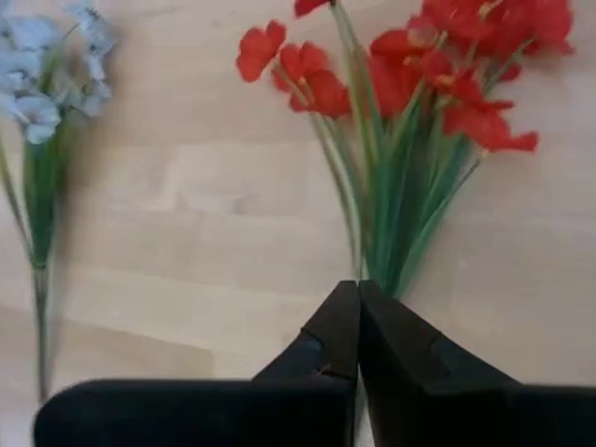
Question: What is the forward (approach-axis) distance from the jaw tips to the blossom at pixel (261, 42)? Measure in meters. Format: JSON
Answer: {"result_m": 0.187}

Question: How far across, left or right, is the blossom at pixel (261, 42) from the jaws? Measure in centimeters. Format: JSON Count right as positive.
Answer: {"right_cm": -5.0}

